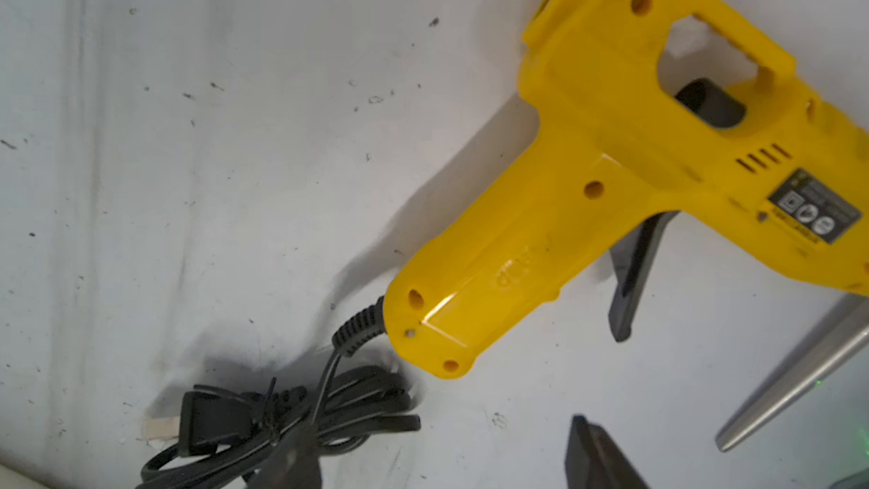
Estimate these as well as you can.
how should the end effector move to reach the yellow hot melt glue gun at pixel 655,165, relative to itself right: 43 mm, then up: 45 mm, then forward: 30 mm
